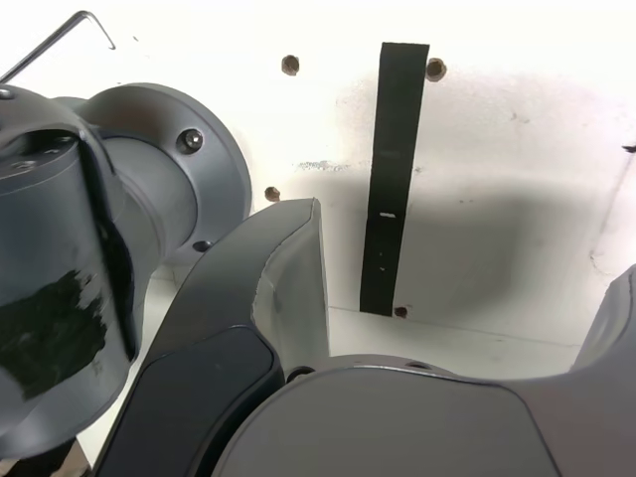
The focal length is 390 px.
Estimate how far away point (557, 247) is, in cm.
19.3
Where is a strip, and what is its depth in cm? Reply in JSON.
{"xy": [393, 169], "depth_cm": 19.1}
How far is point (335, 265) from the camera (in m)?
0.228
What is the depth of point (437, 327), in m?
0.234
